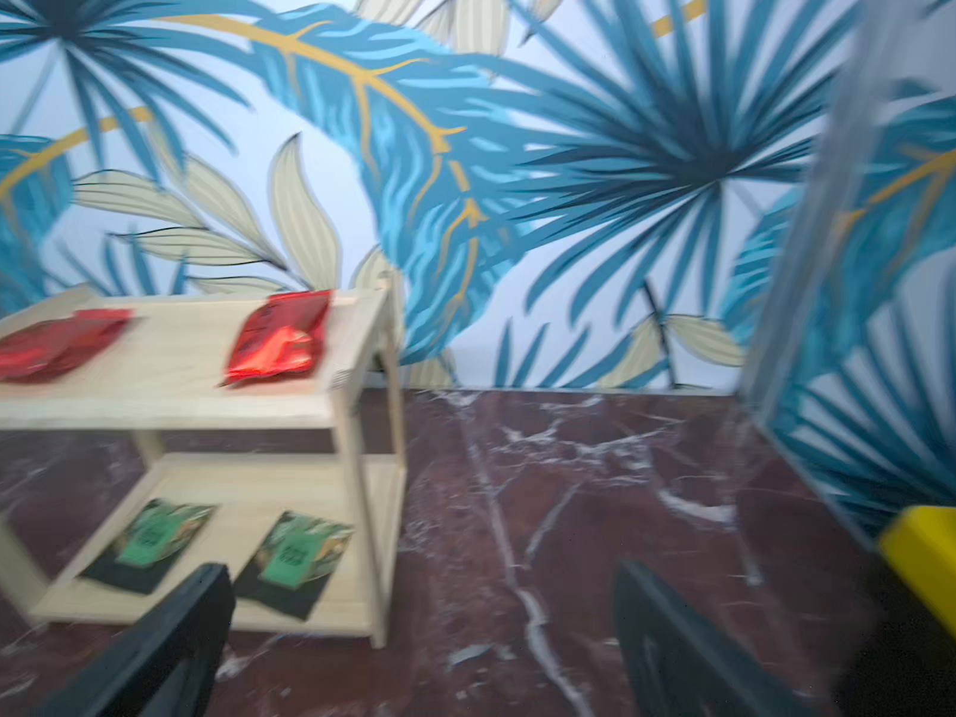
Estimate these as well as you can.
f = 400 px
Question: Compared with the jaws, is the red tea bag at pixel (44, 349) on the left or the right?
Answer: The red tea bag at pixel (44, 349) is positioned to the gripper's left.

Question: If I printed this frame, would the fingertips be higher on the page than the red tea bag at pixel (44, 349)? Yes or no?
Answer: No.

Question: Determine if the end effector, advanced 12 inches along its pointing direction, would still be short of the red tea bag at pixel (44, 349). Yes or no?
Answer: No.

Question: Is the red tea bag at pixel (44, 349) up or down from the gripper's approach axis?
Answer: In the gripper's frame, pointing straight at the red tea bag at pixel (44, 349) requires the gripper to move down.

